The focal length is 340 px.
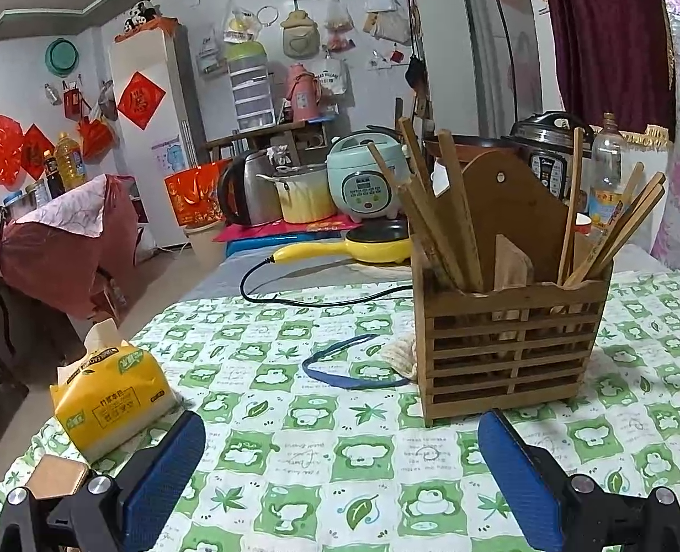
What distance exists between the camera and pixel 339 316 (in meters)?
0.423

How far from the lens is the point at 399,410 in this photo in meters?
0.262

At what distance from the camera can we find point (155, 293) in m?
1.774

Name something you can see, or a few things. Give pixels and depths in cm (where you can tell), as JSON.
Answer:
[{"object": "blue band", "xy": [346, 381]}, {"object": "tissue pack", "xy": [112, 409], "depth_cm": 23.3}, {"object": "chopsticks", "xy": [460, 218]}]

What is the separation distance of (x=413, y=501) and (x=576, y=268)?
0.212 m

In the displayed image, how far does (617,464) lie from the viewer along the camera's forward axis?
0.514 ft

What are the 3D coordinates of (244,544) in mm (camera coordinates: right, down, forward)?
(-62, 166, 157)

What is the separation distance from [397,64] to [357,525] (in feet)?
7.935

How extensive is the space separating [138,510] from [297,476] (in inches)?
7.02

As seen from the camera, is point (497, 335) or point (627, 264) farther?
point (627, 264)

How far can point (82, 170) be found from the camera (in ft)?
4.284

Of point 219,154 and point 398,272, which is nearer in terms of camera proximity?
point 398,272

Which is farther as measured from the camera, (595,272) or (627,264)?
(627,264)

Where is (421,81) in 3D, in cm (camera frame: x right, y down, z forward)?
(52.4, -129.6, 192.7)

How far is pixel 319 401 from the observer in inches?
11.07

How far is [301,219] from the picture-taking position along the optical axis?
91.8 centimetres

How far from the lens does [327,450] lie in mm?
231

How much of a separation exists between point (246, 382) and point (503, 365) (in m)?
0.239
